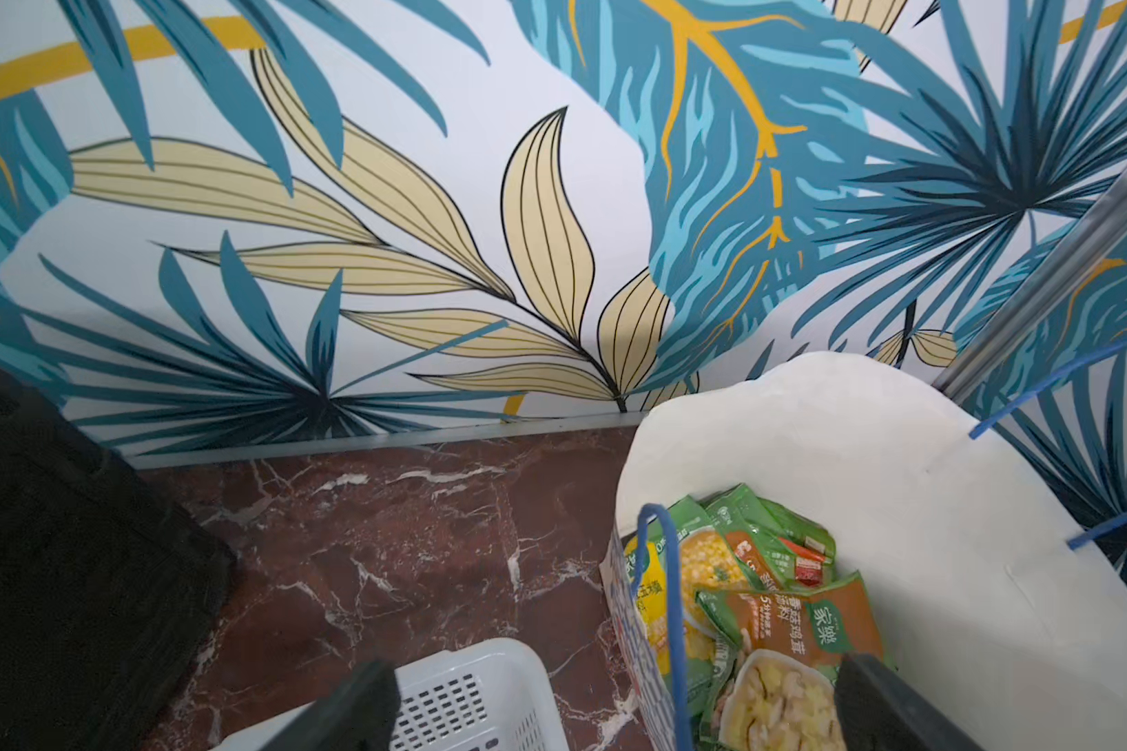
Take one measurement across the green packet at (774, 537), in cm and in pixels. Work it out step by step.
True size ≈ 7.0 cm
Endpoints: (746, 565), (798, 516)
Size in pixels = √((798 − 746)² + (565 − 516)²) = 71 px
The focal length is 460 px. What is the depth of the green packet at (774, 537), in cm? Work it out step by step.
Distance = focal length × true size ÷ size in pixels = 460 × 7.0 ÷ 71 = 45.4 cm
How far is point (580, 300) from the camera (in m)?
0.494
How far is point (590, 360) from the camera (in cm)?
56.3
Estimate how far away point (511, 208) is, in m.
0.407
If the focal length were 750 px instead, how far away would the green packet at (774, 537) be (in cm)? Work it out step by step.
Distance = focal length × true size ÷ size in pixels = 750 × 7.0 ÷ 71 = 73.9 cm
